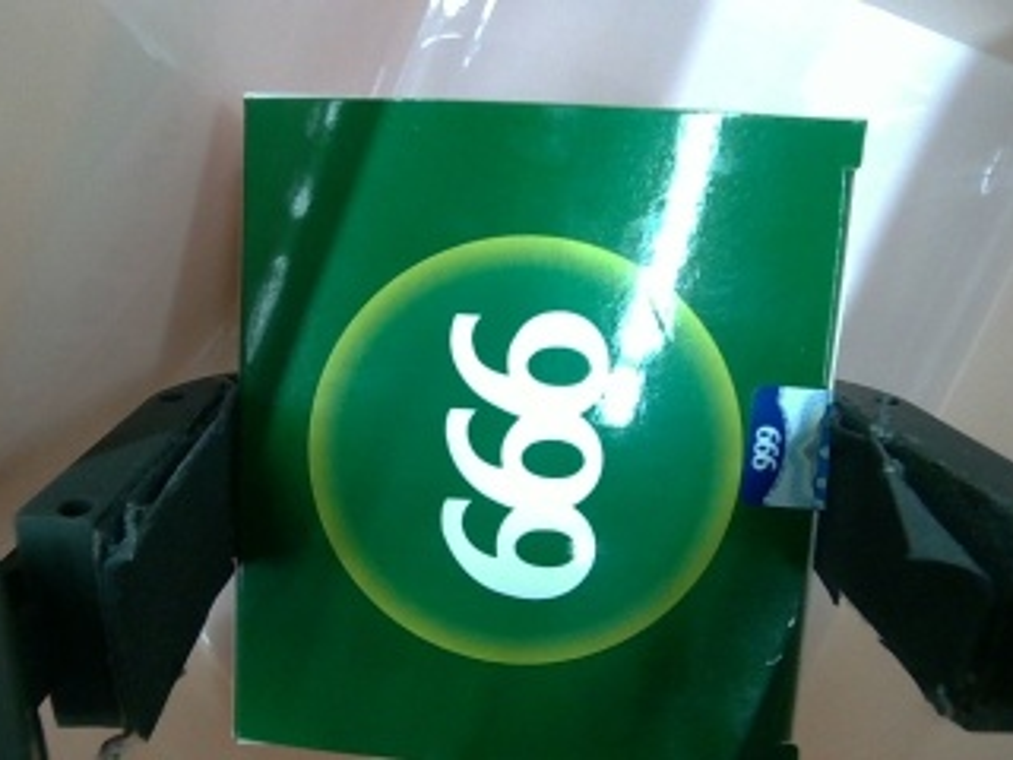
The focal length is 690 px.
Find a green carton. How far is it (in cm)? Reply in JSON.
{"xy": [546, 273], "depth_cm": 7.7}
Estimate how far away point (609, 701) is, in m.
0.081
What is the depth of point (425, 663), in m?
0.082
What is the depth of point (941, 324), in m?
0.156
